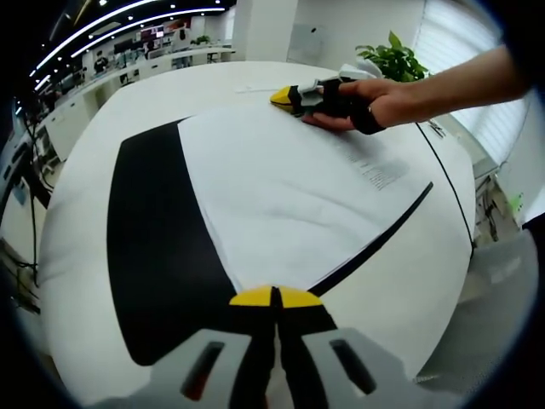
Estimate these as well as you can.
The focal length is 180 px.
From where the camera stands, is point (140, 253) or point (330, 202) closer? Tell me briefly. Point (140, 253) is closer.
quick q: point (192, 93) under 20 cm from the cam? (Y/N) N
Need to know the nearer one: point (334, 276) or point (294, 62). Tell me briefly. Looks like point (334, 276).
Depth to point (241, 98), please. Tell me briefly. I'd estimate 33.5 cm.
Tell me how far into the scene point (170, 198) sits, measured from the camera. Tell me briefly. Depth: 15.9 cm.
